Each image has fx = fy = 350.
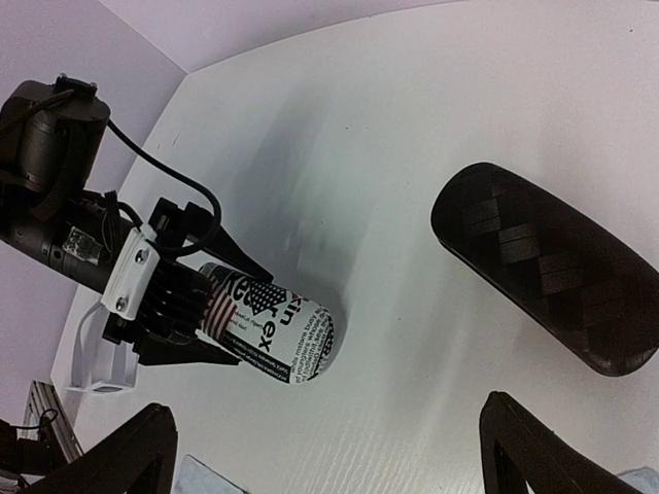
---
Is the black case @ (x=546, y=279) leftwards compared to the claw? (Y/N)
N

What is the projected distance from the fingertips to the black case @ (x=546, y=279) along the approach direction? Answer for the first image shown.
~7.1 cm

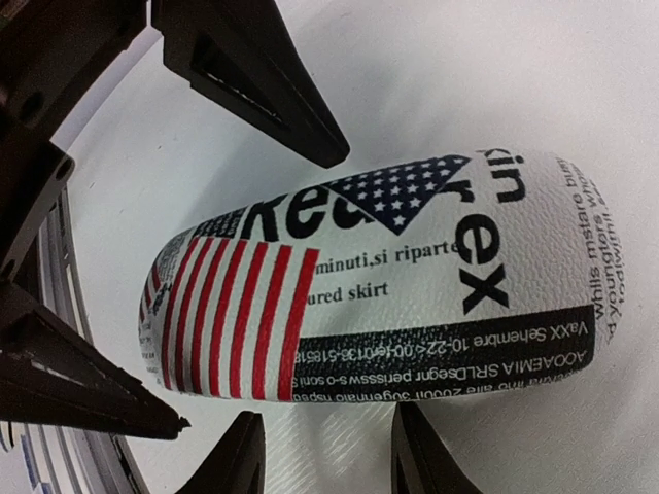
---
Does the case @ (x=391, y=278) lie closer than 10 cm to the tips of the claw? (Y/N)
Y

